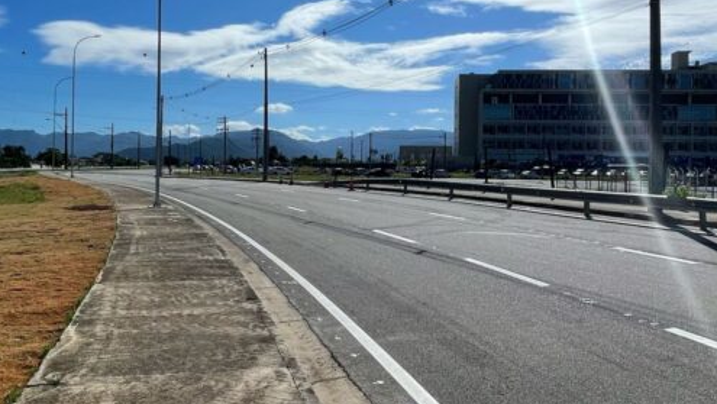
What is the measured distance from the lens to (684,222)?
1905 cm

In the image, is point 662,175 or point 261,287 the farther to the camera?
point 662,175

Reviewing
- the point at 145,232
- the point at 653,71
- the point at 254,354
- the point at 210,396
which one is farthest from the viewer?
the point at 653,71

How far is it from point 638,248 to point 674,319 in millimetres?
6310

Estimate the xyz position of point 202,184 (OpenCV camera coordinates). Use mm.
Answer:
(-11762, -1330, 56663)

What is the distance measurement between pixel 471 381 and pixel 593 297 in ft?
11.8

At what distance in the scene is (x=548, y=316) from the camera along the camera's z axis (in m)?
7.79

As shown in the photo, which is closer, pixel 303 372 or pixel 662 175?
pixel 303 372

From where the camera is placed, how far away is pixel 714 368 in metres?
5.82

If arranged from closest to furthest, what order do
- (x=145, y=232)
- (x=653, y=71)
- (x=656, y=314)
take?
(x=656, y=314) < (x=145, y=232) < (x=653, y=71)

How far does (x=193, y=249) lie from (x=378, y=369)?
8.70 m

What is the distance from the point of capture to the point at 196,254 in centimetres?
1346

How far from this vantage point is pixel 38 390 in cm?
534

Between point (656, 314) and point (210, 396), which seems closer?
point (210, 396)

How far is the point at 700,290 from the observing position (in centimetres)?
911

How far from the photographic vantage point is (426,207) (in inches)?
1017

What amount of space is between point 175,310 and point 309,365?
2587 millimetres

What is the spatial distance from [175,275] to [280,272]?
62.8 inches

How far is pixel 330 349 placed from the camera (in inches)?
269

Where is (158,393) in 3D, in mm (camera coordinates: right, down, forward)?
(-1382, 1319, 5300)

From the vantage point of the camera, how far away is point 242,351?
652cm

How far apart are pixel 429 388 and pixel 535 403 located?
789 mm

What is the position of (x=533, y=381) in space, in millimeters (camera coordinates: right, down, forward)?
(1293, 1320, 5598)
